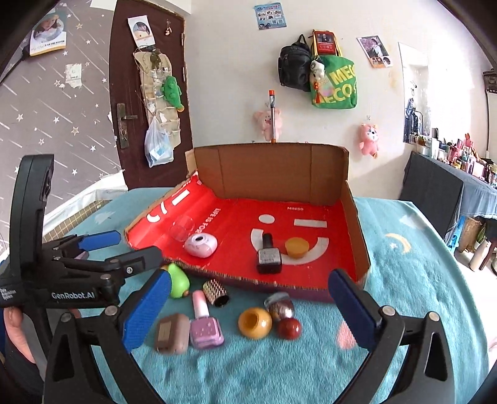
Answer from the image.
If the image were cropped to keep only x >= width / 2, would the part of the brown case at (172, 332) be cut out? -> Yes.
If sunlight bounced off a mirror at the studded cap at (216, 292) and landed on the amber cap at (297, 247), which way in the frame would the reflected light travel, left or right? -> Right.
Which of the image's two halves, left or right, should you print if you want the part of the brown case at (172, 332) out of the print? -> Right.
